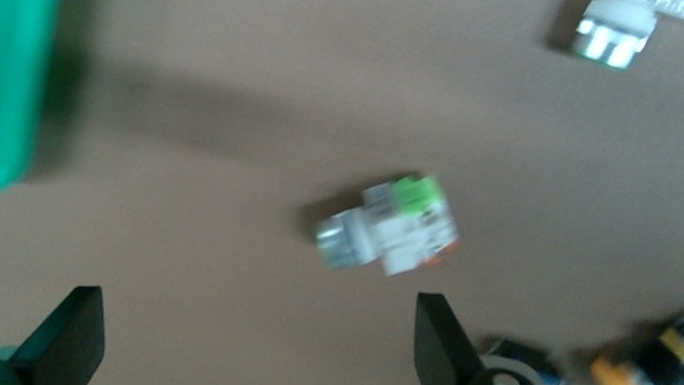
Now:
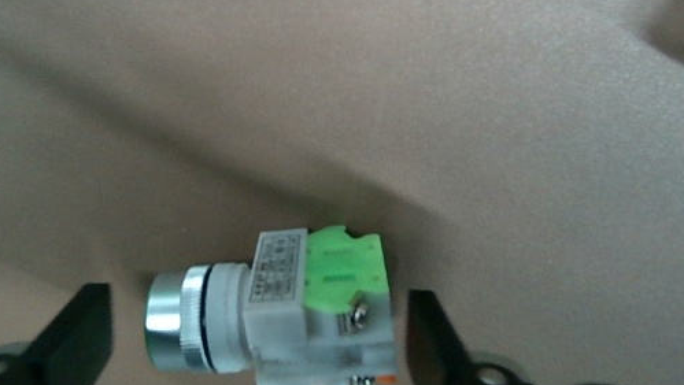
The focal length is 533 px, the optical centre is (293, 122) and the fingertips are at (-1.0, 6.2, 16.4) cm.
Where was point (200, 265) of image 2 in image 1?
[338, 215]
